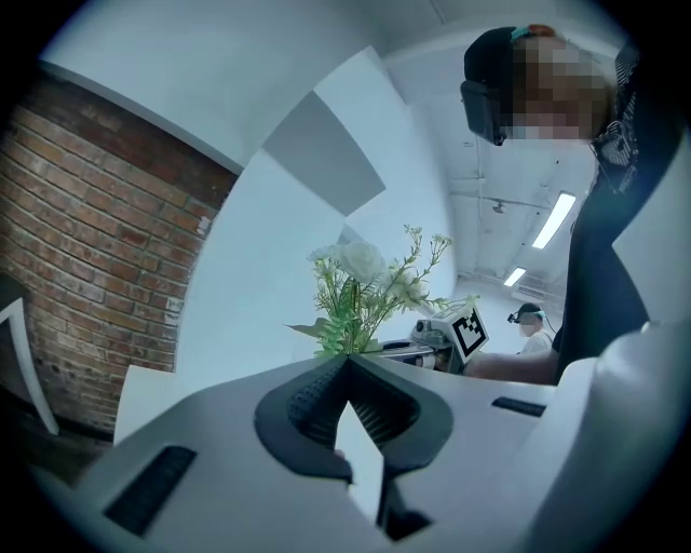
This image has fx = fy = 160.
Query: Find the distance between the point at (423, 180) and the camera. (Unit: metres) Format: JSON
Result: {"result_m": 1.29}
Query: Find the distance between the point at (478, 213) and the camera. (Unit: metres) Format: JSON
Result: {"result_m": 2.09}
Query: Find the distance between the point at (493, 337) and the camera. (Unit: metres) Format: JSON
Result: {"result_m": 3.45}
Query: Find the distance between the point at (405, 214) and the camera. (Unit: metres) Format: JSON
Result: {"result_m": 1.14}
